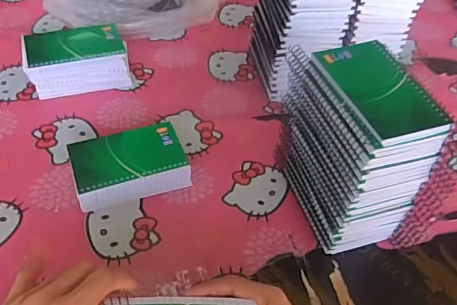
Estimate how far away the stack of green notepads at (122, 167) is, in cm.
56.2
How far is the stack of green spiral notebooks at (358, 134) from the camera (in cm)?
50.3
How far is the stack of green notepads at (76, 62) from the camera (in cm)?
66.8
